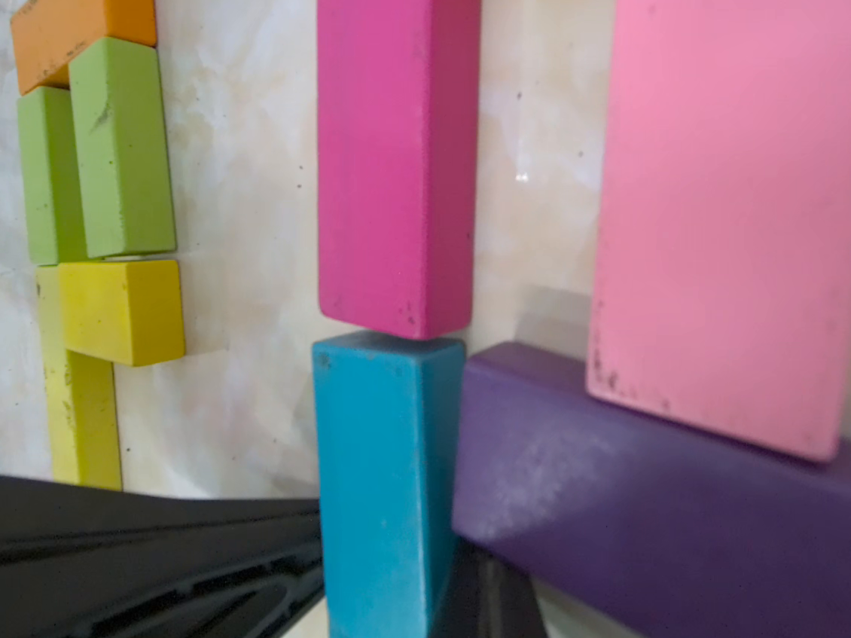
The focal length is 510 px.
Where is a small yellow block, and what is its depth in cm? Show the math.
Position in the image: (117, 297)
Edges: (120, 262), (124, 364)
Span in the image = sqrt((124 - 120)**2 + (364 - 262)**2) = 102 px
True span ~ 3.0 cm
Distance = focal length * true span / span in the image = 510 * 3.0 / 102 = 15.0 cm
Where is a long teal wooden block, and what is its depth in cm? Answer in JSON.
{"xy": [388, 384], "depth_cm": 8.8}
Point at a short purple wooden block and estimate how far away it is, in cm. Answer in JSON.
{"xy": [770, 563], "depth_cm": 5.9}
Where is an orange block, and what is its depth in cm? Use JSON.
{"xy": [98, 1], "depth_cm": 15.2}
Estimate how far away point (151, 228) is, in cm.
15.7
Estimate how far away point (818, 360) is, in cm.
5.6
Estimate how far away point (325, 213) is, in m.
0.098
